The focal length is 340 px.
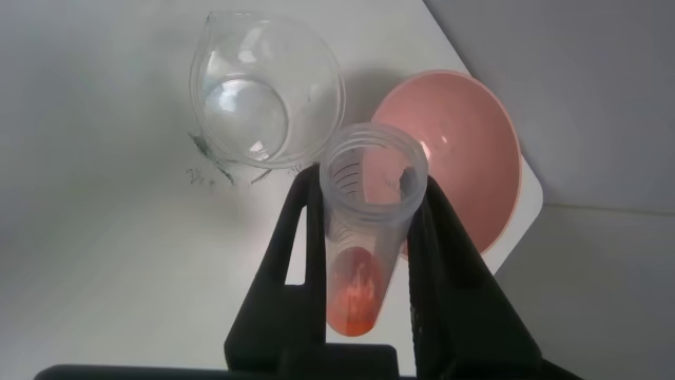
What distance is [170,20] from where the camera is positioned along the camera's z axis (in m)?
0.248

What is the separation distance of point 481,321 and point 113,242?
0.827 ft

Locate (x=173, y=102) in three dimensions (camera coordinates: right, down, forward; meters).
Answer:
(-0.119, -0.067, 0.251)

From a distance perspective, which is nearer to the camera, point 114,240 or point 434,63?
point 114,240

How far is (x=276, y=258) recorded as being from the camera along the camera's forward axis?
0.087m

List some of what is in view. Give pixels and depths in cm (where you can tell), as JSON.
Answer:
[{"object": "clear container", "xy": [267, 90]}, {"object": "tube", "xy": [363, 228], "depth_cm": 10.5}]

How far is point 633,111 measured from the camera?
268 millimetres

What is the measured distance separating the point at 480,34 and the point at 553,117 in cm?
10.6

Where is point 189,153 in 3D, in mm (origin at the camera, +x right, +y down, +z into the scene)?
(-109, -30, 256)

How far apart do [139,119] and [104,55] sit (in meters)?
0.048

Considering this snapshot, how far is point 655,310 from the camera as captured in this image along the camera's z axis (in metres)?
0.409

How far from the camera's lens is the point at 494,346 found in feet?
0.215

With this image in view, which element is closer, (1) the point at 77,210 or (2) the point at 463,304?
(2) the point at 463,304

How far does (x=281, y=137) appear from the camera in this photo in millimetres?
280

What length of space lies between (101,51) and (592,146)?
0.413m

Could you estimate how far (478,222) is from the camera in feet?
0.969

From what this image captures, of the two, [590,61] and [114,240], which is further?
[590,61]

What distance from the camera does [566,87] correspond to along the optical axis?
0.958 ft
